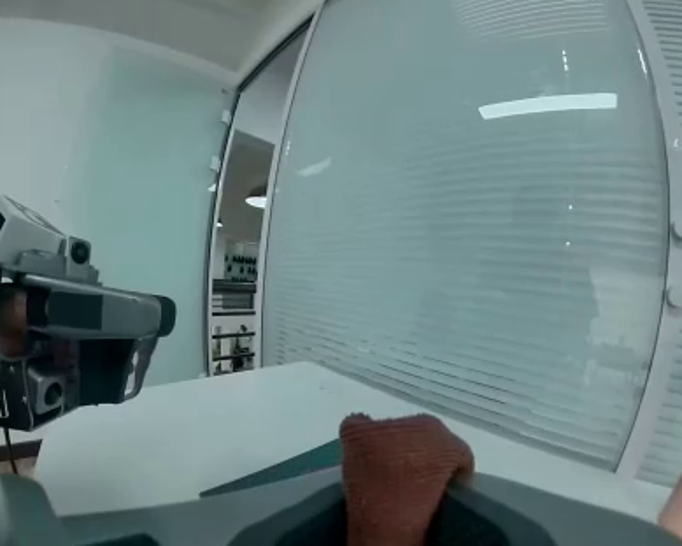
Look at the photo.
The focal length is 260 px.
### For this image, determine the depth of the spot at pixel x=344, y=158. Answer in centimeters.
~75.5 cm

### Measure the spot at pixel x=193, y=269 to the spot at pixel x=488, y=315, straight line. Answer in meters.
~1.752 m

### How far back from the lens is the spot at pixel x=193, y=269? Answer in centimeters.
~168.1 cm

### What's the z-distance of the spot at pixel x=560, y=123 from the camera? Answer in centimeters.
~34.7 cm

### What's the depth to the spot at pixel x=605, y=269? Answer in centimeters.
~27.6 cm

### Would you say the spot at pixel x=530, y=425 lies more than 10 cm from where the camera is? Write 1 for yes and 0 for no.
1

